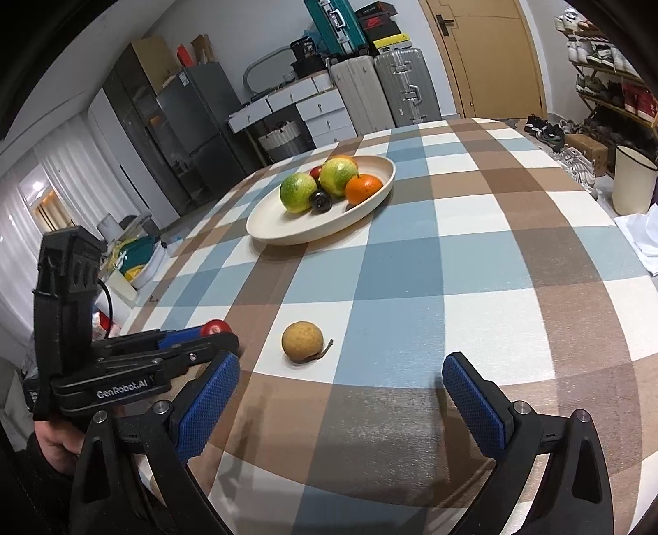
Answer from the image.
The real-world width of the small brown fruit seen at (302, 340) is close to 2.7 centimetres.
Of the red tomato seen at (216, 326) and the small brown fruit seen at (302, 340), the camera is closer to the small brown fruit.
From the red tomato seen at (216, 326) to the cream plate seen at (270, 223) it is 18.1 centimetres.
